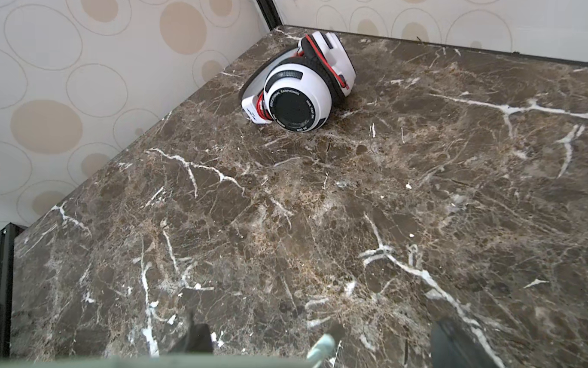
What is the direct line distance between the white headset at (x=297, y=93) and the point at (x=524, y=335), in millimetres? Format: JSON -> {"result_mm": 316}
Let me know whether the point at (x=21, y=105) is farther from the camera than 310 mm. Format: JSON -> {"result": true}
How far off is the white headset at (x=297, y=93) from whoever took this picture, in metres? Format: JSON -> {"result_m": 0.369}
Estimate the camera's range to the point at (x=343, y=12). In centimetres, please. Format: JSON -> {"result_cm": 59.4}
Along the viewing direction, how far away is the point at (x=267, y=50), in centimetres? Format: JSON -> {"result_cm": 67.3}
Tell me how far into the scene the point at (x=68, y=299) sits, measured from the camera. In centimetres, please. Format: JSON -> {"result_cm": 43.8}
